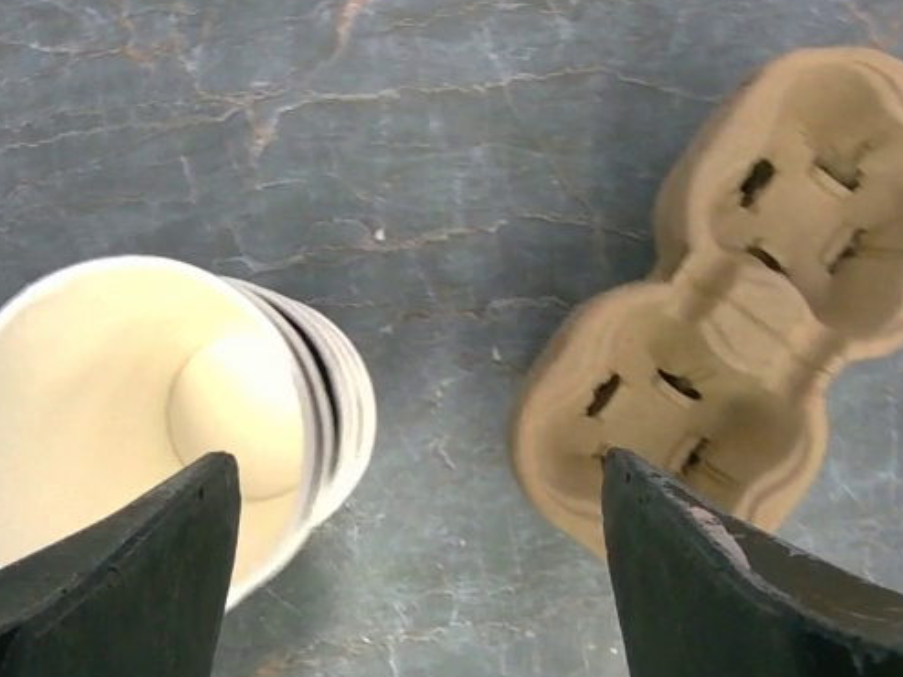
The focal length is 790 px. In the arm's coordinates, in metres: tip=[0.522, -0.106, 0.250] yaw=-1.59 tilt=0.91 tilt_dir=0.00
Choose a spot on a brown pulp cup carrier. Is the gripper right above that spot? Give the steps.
Brown pulp cup carrier: at (774, 279)
Going straight down, the gripper lands at: (432, 422)
Offset right in the image ≈ 0.129 m
Offset up in the image ≈ 0.055 m
Image right, in the arm's axes = (cos(yaw), sin(yaw)) = (cos(-1.59), sin(-1.59)) = (-0.019, -1.000)
Image up, in the arm's axes = (-sin(yaw), cos(yaw)) = (1.000, -0.019)
Move = offset right × image right + offset up × image up = 0.129 × (-0.019, -1.000) + 0.055 × (1.000, -0.019) = (0.053, -0.130) m
Target = tip + move = (0.522, -0.106) + (0.053, -0.130) = (0.575, -0.236) m
Distance to move = √(0.053² + (-0.130)²) = 0.140 m
Lined up (within 0.02 m)? 0.140 ≥ 0.02, so no
